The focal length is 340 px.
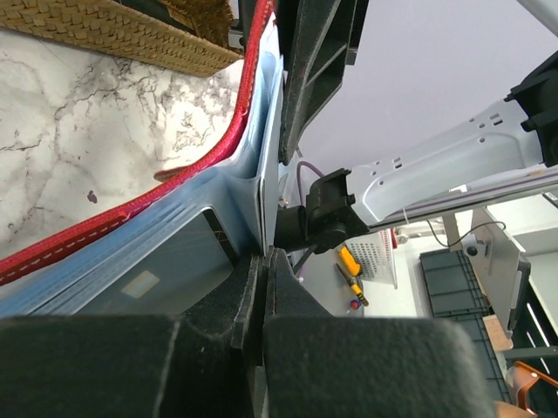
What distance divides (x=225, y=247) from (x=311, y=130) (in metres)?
0.64

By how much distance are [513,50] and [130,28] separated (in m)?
0.58

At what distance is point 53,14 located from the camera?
0.21 m

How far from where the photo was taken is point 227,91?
0.51 metres

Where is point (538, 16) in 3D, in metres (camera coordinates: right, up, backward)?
(0.191, 0.147, -0.253)

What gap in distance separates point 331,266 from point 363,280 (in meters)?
0.29

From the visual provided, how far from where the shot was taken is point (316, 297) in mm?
642

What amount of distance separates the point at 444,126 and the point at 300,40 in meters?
0.59

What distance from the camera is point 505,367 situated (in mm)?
2009

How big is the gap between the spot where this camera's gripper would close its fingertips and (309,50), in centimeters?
9.4

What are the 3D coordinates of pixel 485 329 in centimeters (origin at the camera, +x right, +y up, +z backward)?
(130.0, -74.5, -216.3)

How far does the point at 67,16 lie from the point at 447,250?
2.88m

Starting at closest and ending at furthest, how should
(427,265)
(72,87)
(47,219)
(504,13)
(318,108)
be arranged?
(318,108) → (47,219) → (72,87) → (504,13) → (427,265)

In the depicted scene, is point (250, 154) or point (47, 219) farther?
point (47, 219)

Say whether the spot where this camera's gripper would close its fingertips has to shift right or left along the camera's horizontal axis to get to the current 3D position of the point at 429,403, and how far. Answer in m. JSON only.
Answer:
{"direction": "right", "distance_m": 0.019}

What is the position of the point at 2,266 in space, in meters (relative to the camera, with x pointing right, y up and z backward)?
(-0.067, -0.013, -0.080)

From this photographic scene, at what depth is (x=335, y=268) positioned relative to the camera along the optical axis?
812 mm

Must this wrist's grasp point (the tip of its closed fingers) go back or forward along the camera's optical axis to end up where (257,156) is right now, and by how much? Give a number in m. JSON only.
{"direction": "back", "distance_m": 0.041}

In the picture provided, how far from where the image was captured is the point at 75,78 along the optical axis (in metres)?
0.26

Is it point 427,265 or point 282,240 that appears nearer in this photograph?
point 282,240

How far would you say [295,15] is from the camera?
182 millimetres

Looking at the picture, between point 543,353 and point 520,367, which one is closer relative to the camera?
point 520,367

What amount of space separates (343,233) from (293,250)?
88 millimetres

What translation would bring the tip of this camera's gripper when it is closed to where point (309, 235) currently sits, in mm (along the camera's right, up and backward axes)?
(42, -10, -295)

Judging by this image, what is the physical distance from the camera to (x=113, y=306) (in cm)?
9.0

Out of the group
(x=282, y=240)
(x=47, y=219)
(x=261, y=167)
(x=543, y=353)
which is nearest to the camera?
(x=261, y=167)

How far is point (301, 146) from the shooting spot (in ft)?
2.45
